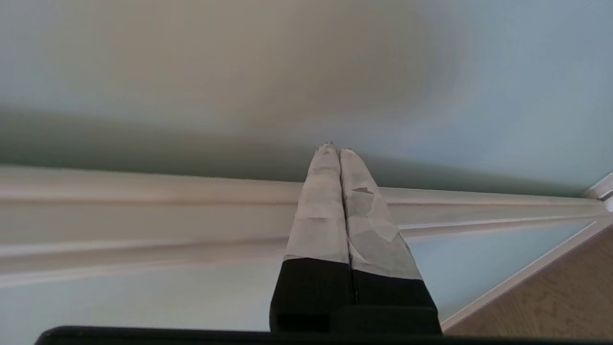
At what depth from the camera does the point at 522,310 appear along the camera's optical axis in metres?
0.645

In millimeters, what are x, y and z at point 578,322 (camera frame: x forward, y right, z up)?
(574, 508, -280)

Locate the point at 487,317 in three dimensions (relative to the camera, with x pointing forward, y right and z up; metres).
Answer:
(0.690, 0.406, -0.325)

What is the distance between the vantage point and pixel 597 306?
1.829 ft

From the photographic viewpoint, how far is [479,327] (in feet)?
2.311

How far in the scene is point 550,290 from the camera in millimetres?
611

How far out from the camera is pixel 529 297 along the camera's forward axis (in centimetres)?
63.6

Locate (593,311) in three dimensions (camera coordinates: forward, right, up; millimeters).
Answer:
(561, 523, -253)

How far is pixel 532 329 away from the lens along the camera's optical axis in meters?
0.627

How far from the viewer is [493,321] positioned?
0.685m

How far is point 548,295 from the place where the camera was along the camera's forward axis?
2.010 feet

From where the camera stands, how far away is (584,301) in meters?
0.572
